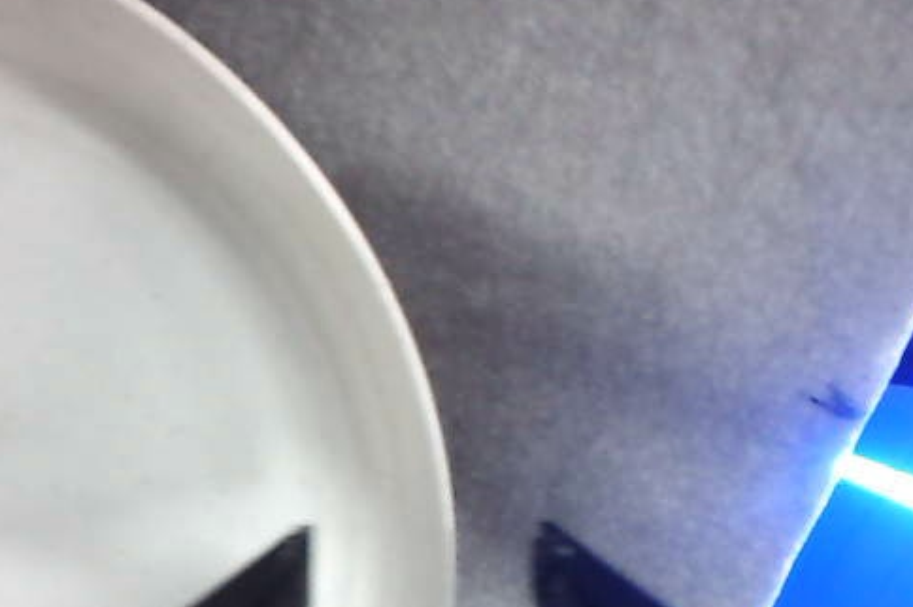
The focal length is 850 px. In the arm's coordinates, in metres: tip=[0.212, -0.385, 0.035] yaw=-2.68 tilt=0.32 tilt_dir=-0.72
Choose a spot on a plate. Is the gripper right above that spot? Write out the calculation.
Plate: pixel (116, 359)
Where the gripper would land: (429, 546)
Error right in the picture ≈ -0.056 m
Error up in the picture ≈ 0.030 m
Picture right, in the arm's axes = (cos(yaw), sin(yaw)) = (cos(-2.68), sin(-2.68)) = (-0.895, -0.445)
Picture up, in the arm's axes = (-sin(yaw), cos(yaw)) = (0.445, -0.895)
Move = error right × picture right + error up × picture up = -0.056 × (-0.895, -0.445) + 0.030 × (0.445, -0.895) = (0.063, -0.002) m
Goal = tip + move = (0.212, -0.385) + (0.063, -0.002) = (0.275, -0.387) m
Distance to move = √(0.063² + (-0.002)²) = 0.063 m
Lined up (within 0.02 m)? 0.063 ≥ 0.02, so no
